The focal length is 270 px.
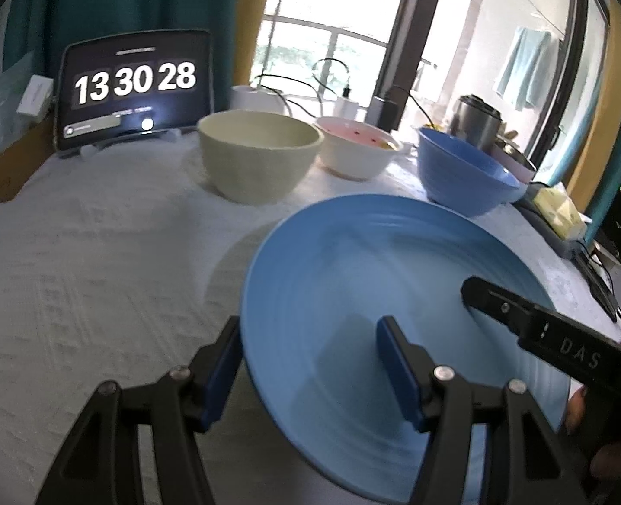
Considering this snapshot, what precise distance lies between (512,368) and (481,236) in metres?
0.103

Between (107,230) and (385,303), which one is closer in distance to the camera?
(385,303)

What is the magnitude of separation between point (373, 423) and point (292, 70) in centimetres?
212.4

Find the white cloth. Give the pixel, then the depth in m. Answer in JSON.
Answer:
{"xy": [95, 279], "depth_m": 0.138}

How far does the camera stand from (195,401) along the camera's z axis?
67 mm

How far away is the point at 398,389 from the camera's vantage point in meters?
0.086

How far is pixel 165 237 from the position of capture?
18.4 cm

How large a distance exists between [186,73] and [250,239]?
305 millimetres

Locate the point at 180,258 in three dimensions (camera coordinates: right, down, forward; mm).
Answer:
(-93, 4, 173)

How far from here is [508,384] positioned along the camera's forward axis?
63 millimetres

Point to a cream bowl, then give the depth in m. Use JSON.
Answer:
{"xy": [260, 158], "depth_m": 0.189}

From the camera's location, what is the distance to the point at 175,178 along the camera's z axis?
0.244 metres

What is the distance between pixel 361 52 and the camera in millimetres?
1617

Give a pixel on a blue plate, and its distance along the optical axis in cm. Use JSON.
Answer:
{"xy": [354, 286], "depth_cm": 15.1}

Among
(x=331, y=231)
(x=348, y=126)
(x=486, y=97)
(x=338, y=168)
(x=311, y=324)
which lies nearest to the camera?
(x=311, y=324)

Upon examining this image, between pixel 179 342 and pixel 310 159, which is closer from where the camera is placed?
pixel 179 342

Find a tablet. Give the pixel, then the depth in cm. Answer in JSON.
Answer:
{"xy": [134, 88], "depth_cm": 25.8}

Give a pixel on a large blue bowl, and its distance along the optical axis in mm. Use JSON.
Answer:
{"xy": [463, 175], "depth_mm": 257}

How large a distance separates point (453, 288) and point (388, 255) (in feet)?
0.167

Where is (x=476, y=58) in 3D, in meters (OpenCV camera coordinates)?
(1.478, -1.730, 1.518)

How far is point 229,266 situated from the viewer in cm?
18.0

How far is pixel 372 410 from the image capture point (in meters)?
0.101
